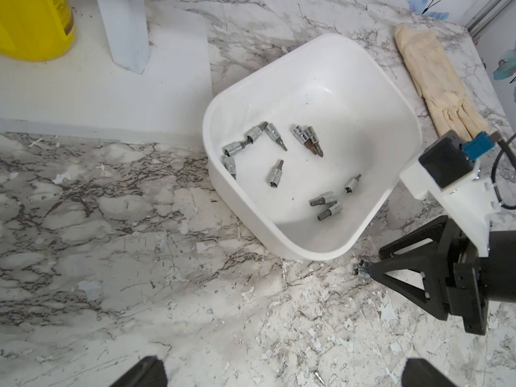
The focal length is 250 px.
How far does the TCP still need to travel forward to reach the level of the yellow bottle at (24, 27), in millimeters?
163 mm.
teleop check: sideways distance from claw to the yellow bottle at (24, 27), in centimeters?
18.7 cm left.
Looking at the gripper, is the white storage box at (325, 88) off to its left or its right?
Right.
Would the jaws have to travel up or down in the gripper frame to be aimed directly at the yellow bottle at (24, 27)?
Up.
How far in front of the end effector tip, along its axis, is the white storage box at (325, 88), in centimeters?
31.8 cm.
